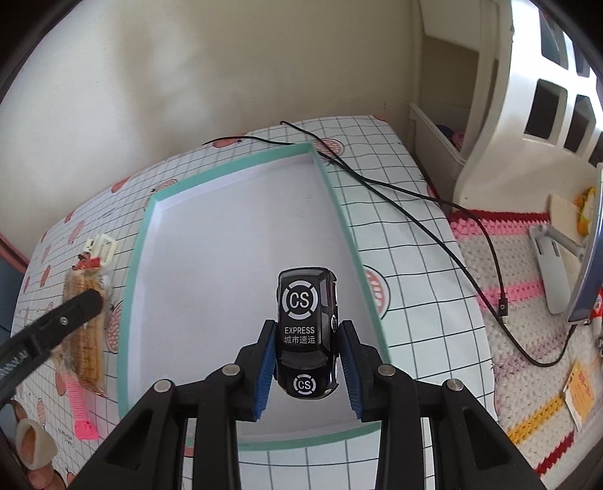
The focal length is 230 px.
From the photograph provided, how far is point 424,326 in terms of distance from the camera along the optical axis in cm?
16.1

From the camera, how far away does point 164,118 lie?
0.347 m

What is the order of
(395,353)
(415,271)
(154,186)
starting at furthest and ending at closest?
(154,186) > (415,271) > (395,353)

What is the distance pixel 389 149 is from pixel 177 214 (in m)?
0.296

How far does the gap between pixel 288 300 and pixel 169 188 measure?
256 millimetres

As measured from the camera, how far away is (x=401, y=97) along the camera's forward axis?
342mm

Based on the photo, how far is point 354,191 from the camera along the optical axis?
239mm

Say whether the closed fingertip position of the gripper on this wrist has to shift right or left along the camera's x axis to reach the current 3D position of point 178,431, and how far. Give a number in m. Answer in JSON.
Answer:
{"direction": "left", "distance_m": 0.044}

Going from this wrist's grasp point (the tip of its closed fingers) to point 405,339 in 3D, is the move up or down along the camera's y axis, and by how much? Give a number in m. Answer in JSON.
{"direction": "down", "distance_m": 0.020}

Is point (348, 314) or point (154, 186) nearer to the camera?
point (348, 314)

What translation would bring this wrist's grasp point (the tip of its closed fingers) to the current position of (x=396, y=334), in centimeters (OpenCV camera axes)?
(6.8, 1.6, 3.3)

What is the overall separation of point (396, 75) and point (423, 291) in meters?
0.410

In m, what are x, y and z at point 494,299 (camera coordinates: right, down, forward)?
(0.177, 0.032, 0.162)

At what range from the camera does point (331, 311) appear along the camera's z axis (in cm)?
11.5

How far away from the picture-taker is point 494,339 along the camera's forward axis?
145mm

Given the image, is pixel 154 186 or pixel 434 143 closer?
pixel 434 143

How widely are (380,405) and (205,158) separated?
399 millimetres

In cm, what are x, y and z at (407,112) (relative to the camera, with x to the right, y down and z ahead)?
(20.9, -31.5, 36.7)

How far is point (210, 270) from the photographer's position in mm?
213

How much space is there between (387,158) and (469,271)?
0.566 ft

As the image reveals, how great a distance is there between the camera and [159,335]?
0.187m

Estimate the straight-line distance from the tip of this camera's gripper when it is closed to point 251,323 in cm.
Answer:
7.0

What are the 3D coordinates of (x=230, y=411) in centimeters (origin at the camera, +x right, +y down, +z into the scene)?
(-2.4, 4.6, 6.1)

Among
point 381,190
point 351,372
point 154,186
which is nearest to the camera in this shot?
point 351,372

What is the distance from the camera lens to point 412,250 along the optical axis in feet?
0.640

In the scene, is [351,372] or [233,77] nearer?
[351,372]

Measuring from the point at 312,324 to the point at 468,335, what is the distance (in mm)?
140
